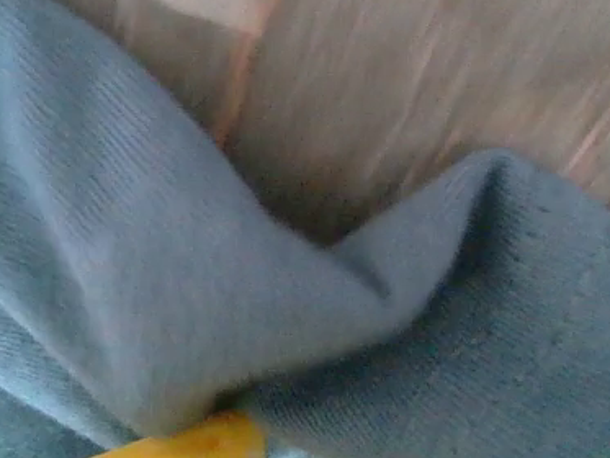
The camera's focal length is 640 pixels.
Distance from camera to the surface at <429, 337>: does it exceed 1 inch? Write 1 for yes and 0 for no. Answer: 1
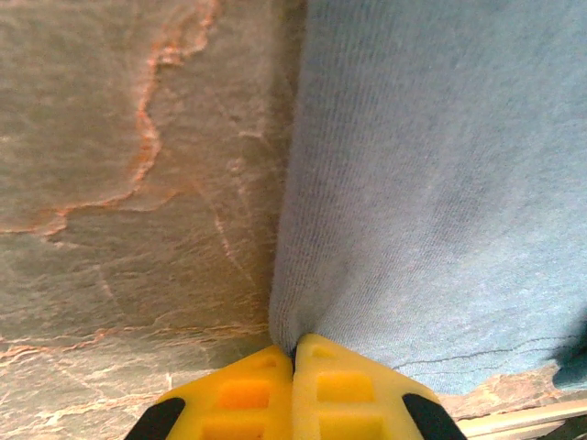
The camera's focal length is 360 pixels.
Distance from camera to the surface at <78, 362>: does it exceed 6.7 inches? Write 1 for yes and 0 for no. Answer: 0
